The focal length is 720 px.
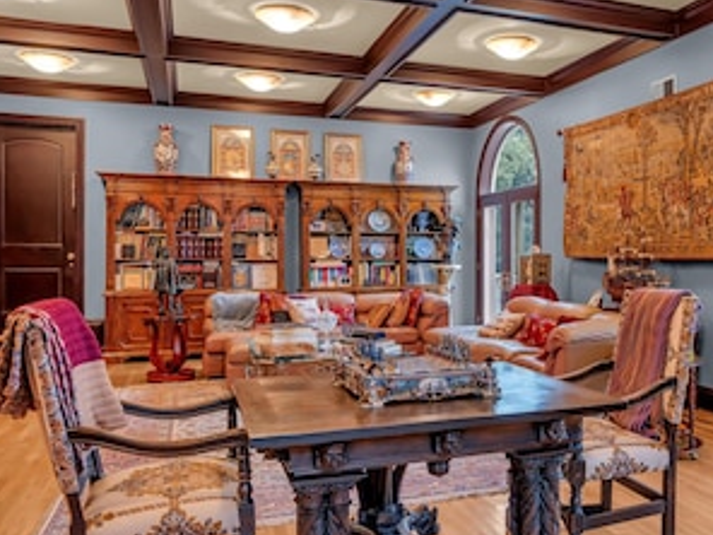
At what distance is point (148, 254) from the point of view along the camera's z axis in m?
8.81

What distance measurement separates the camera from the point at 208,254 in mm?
8854

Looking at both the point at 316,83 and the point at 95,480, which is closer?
the point at 95,480

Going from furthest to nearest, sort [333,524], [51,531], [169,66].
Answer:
[169,66] → [51,531] → [333,524]

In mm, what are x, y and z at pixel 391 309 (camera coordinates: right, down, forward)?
(421, 459, 7920)

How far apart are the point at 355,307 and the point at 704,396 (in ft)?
13.2

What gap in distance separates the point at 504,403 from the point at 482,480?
1.64 m

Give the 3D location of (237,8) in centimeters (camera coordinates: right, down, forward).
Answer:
(-87, -198, 573)

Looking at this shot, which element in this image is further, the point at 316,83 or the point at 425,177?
the point at 425,177

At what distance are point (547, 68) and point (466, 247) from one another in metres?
3.13

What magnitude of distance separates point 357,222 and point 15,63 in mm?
3907

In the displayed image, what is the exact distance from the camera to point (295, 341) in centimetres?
603

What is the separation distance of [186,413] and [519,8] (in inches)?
149

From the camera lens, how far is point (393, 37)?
6.16 meters

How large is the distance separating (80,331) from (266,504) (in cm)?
135

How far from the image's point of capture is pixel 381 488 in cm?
272

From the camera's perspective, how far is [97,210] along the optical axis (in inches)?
349

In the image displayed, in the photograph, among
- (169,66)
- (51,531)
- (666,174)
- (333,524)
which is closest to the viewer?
(333,524)

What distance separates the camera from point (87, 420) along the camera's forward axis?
261 cm

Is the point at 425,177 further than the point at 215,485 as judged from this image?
Yes

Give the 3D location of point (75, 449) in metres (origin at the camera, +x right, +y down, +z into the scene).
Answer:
(-0.80, 0.53, 2.29)

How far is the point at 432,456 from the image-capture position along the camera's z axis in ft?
7.04

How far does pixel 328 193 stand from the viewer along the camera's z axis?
916cm
